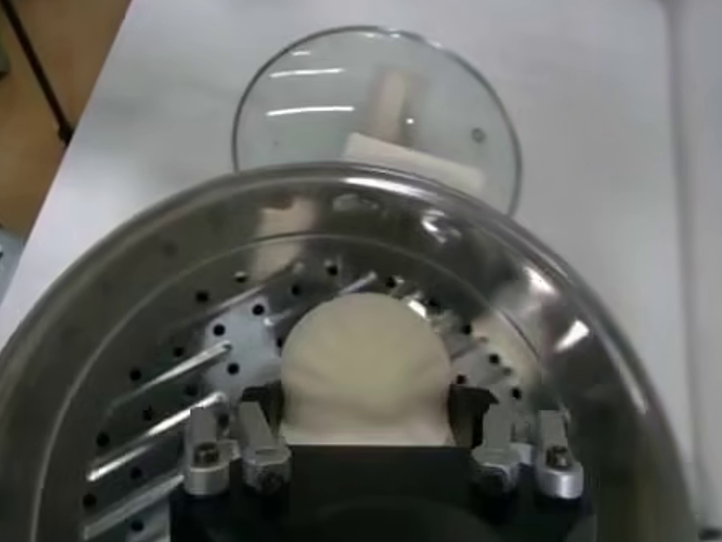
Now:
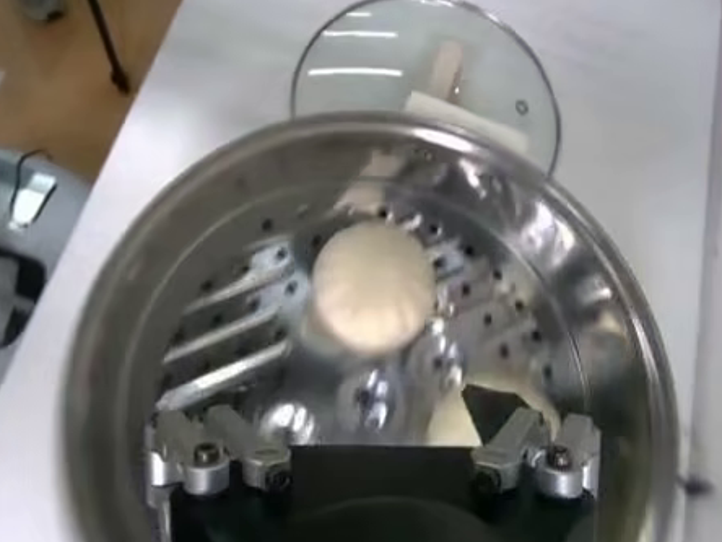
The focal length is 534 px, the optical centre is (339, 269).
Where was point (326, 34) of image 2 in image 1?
[266, 77]
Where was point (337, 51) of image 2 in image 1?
[282, 91]
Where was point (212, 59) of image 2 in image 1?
[144, 112]
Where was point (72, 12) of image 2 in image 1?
[13, 70]
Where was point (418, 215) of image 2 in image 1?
[372, 271]
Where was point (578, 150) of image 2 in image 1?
[540, 175]
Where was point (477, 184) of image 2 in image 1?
[433, 232]
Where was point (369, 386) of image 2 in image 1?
hidden
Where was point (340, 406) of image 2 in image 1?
hidden
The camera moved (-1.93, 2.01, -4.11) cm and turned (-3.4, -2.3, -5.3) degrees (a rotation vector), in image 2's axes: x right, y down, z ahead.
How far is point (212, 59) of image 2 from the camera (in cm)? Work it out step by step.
In image 1: (144, 112)
Lens distortion: small
With the camera's turn undone = (144, 112) rotated by (3.4, 2.3, 5.3) degrees = (181, 63)
Shift in x = 181 - 212 = -31 px
Pixels from centre = 181 - 339 = -158 px
Depth = (focal length × move right - pixels from centre × move ahead) / shift = (534 × (-1.93) - (-158) × (-4.11)) / (-31) = (-1030.62 - 649.38) / (-31) = -1680 / (-31) = 54.2 cm
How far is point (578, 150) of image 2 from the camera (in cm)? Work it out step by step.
In image 1: (540, 175)
Lens distortion: small
With the camera's turn undone = (540, 175) rotated by (3.4, 2.3, 5.3) degrees = (577, 161)
Shift in y = 161 - 150 = 11 px
Pixels from centre = 161 - 269 = -108 px
Depth = (focal length × move down - pixels from centre × move ahead) / shift = (534 × 2.01 - (-108) × (-4.11)) / 11 = (1073.34 - 443.88) / 11 = 629.46 / 11 = 57.2 cm
